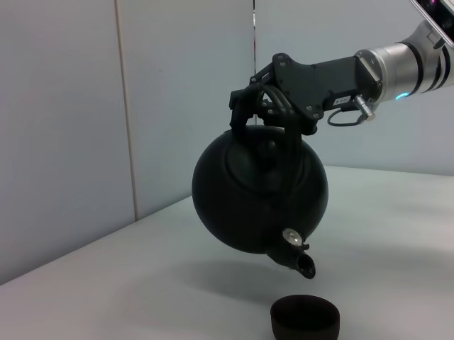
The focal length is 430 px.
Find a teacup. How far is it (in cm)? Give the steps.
Location: (305, 316)
Edges: (271, 317), (339, 317)
Apparent span = 339 - 271 = 68 px
Real span ~ 4.7 cm
Depth = focal length * real span / apparent span = 430 * 4.7 / 68 = 29.7 cm
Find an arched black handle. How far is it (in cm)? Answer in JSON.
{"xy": [250, 105], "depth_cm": 35.8}
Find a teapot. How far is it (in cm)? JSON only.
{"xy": [259, 195], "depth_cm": 34.4}
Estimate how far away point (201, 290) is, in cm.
42.2
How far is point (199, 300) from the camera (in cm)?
40.4
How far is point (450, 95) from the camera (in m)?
0.765
